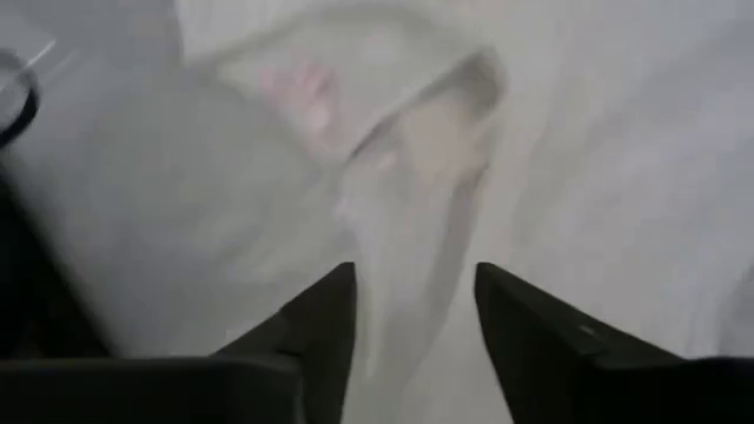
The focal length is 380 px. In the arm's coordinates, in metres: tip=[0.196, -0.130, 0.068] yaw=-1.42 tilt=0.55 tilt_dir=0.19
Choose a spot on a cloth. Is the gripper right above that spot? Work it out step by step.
Cloth: pixel (411, 153)
Spot straight below the gripper: (405, 285)
Offset right in the picture ≈ 0.004 m
Offset up in the picture ≈ 0.067 m
Picture right, in the arm's axes = (cos(yaw), sin(yaw)) = (cos(-1.42), sin(-1.42)) = (0.150, -0.989)
Picture up, in the arm's axes = (-sin(yaw), cos(yaw)) = (0.989, 0.150)
Move = offset right · picture right + offset up · picture up = 0.004 · (0.150, -0.989) + 0.067 · (0.989, 0.150) = (0.067, 0.006) m
Target = tip + move = (0.196, -0.130) + (0.067, 0.006) = (0.263, -0.124) m
Distance to move = √(0.067² + 0.006²) = 0.067 m
Lined up (within 0.02 m)? 0.067 ≥ 0.02, so no
